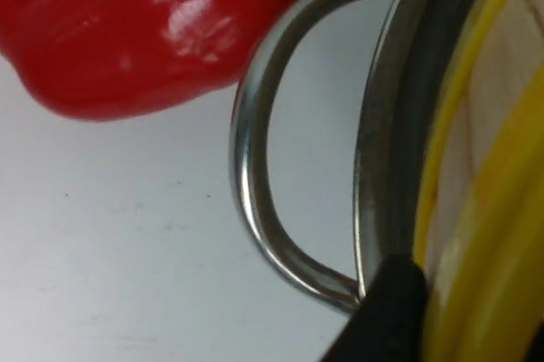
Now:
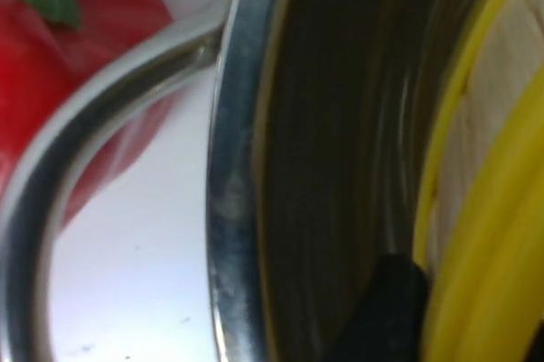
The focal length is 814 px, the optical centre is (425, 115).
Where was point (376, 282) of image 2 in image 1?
on the gripper
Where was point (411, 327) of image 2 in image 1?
on the gripper
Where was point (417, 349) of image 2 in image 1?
on the gripper
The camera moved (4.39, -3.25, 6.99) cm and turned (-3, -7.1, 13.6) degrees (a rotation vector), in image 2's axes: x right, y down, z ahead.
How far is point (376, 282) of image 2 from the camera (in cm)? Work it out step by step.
Match in image 1: it moves with the camera, so can't triangulate
Depth ≈ 10.6 cm
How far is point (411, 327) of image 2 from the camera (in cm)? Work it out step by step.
Match in image 1: it moves with the camera, so can't triangulate
Depth ≈ 9.3 cm
